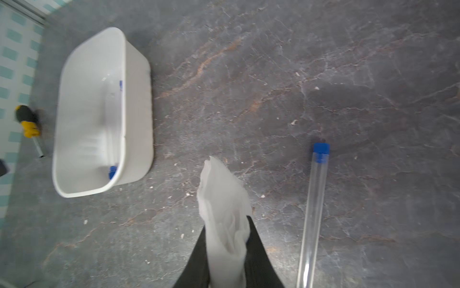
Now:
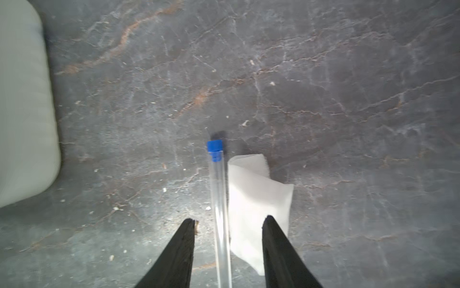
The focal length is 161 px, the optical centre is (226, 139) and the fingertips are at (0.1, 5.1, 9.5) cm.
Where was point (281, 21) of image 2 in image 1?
[321, 40]
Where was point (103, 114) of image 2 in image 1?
[182, 123]
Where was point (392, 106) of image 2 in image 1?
[451, 96]
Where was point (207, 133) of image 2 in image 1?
[261, 132]
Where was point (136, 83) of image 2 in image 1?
[206, 99]
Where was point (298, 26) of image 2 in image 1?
[337, 41]
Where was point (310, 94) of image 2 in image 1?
[354, 93]
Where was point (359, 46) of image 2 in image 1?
[402, 47]
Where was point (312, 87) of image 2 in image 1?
[356, 87]
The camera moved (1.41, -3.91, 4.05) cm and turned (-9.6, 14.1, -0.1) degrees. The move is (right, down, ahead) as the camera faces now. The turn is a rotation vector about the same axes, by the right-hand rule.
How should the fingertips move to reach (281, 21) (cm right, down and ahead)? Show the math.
Match in image 1: (321, 40)
Lens distortion: small
Without the rotation = (321, 40) rotated by (9.6, -14.1, 0.1) degrees = (281, 13)
Parallax in y = 13 - 21 = -8 px, too small to triangulate
Depth ≈ 16.8 cm
Right of the camera ≈ 5.8 cm
Down from the camera ≈ -11.5 cm
Offset = (right, down, depth) - fingertips = (5.8, -11.5, 16.8) - (0.1, 5.1, 9.5) = (5.7, -16.6, 7.3) cm
If I closed now, would that point be between the fingertips? no
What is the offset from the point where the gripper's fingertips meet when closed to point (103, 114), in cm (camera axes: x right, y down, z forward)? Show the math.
Match in image 1: (182, 123)
Lens distortion: small
Without the rotation = (182, 123) rotated by (9.6, -14.1, 0.1) degrees = (133, 91)
Parallax in x = 133 - 103 = 30 px
Pixels from centre = 133 - 226 = -93 px
Depth = (focal length * move right - pixels from centre * move ahead) / parallax = (161 * 1.41 - (-93) * 4.05) / 30 = (227.01 - (-376.65)) / 30 = 603.66 / 30 = 20.1 cm
Right of the camera ≈ -15.4 cm
Down from the camera ≈ -2.9 cm
Offset = (right, down, depth) - fingertips = (-15.4, -2.9, 20.1) - (0.1, 5.1, 9.5) = (-15.5, -8.0, 10.6) cm
If I closed now, would that point be between the fingertips? no
